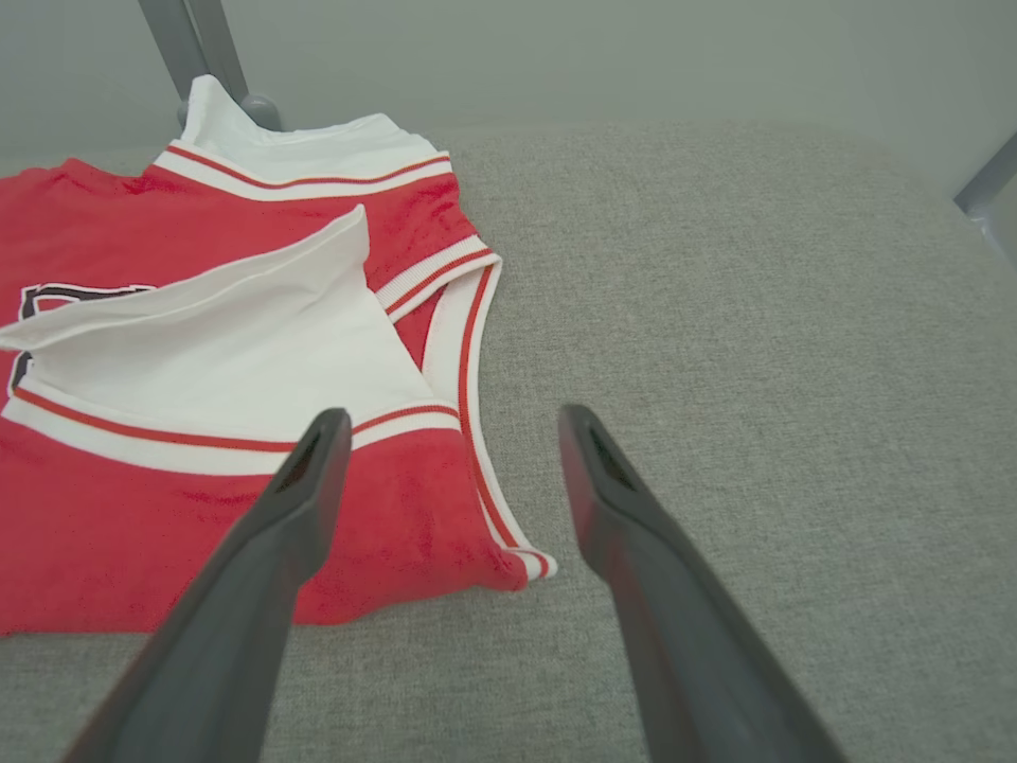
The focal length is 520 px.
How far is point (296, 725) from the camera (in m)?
0.15
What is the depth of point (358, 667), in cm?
15.7
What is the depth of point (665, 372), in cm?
21.6
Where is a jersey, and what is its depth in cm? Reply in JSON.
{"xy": [39, 522], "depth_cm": 17.2}
